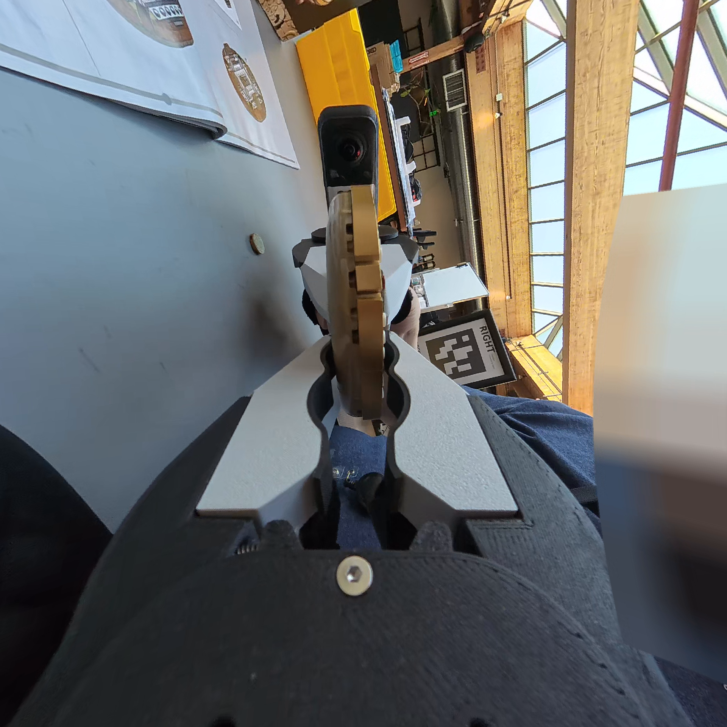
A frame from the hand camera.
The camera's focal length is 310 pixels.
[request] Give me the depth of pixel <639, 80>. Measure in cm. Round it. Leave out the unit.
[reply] 459
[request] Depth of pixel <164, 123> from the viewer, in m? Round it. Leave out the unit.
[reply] 0.17
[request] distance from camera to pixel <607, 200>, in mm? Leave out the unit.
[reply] 3753
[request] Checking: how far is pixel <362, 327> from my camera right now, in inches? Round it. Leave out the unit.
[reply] 4
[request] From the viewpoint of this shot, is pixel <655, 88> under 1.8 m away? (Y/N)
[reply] N.
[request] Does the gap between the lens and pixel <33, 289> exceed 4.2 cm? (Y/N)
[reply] Y.
